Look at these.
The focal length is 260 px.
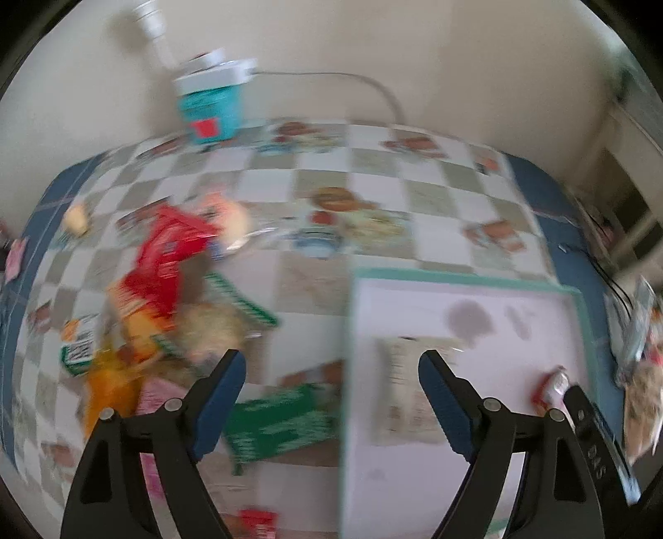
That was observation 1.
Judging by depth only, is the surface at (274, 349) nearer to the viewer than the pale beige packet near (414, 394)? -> no
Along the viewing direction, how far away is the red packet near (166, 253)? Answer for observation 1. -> It's 162 millimeters away.
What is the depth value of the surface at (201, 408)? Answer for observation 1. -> I'd say 69 millimeters.
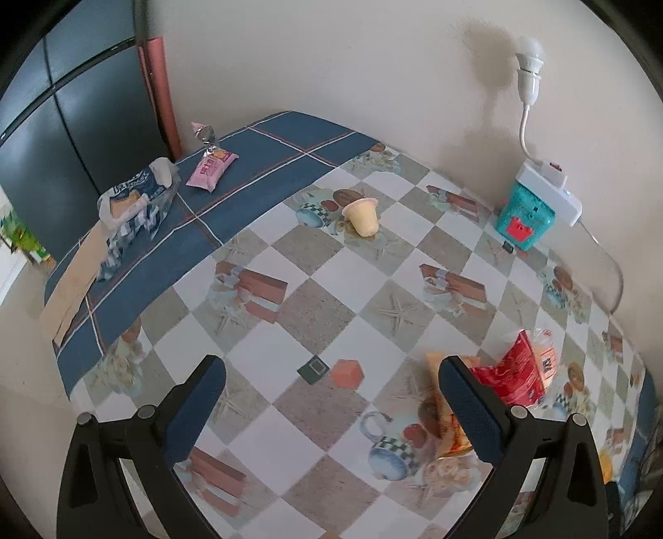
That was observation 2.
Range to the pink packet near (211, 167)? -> About 341 millimeters from the camera.
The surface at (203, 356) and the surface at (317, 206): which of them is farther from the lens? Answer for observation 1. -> Looks like the surface at (317, 206).
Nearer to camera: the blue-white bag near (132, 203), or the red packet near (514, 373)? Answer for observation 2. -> The nearer one is the red packet.
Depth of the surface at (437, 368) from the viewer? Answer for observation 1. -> 93 millimeters, roughly.
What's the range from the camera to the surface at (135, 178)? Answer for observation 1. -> The camera is 290 millimeters from the surface at (135, 178).
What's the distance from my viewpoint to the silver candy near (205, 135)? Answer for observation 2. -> That's 322 millimeters.
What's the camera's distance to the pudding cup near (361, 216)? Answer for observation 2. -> About 293 millimeters.
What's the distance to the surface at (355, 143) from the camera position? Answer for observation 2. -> Depth: 440 millimeters.
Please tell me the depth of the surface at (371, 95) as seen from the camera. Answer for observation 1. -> I'd say 323 millimeters.
